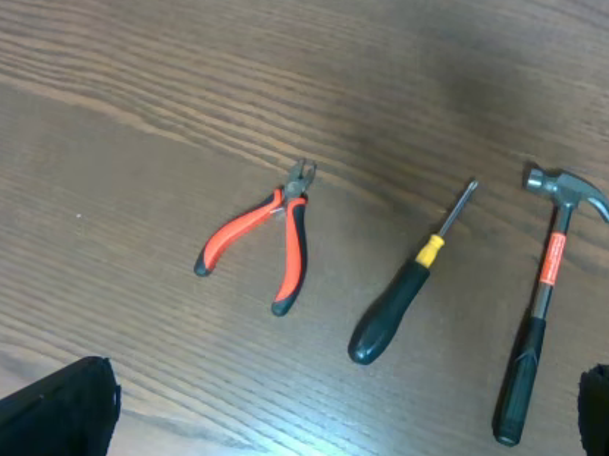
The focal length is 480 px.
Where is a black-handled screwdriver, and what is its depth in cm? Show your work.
Location: (377, 327)
Endpoints: (356, 360), (472, 179)
Apparent span = √((472 - 356)² + (360 - 179)²) = 215 px
True span ≈ 15.1 cm
Distance = focal length · true span / apparent span = 480 · 15.1 / 215 = 33.7 cm
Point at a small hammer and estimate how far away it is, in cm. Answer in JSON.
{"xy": [567, 188], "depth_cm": 33.2}
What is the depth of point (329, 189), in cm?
34.9
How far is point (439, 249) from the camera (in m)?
0.34
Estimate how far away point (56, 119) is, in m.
0.37
